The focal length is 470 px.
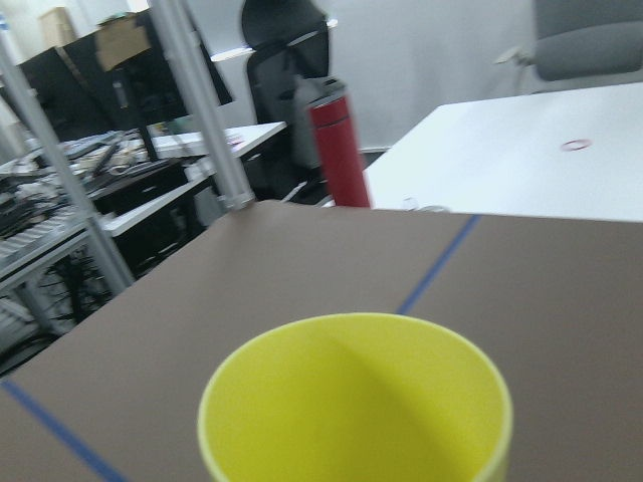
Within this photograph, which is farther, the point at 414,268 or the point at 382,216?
the point at 382,216

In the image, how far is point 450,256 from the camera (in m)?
0.49

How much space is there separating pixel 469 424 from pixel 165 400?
384 millimetres

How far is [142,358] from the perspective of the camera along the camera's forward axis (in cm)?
49.7

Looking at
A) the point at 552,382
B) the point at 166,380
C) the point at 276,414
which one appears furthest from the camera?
the point at 166,380

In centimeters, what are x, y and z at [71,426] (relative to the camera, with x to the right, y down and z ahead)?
(-23.5, 17.3, 43.8)

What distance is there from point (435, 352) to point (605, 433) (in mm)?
252

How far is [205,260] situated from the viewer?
2.137ft

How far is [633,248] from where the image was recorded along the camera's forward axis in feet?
1.40

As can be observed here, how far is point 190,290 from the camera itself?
589 millimetres

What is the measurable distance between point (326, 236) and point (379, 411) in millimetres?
485

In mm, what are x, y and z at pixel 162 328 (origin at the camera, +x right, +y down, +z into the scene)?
(-182, 98, 533)

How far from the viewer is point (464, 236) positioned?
1.686 ft

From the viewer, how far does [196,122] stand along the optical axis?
2.359ft

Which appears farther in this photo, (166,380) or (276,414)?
(166,380)

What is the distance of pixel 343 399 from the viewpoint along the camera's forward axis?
131 millimetres

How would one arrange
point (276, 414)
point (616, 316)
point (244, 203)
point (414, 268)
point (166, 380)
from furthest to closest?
point (244, 203)
point (414, 268)
point (166, 380)
point (616, 316)
point (276, 414)

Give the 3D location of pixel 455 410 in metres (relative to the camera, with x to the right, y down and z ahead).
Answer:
(0.034, 0.042, 0.117)

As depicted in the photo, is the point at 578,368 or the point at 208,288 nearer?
the point at 578,368

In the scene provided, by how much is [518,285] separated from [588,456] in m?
0.17

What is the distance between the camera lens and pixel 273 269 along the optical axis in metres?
0.57

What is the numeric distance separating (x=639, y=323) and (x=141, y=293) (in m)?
0.55

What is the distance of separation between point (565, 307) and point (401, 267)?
0.17 metres
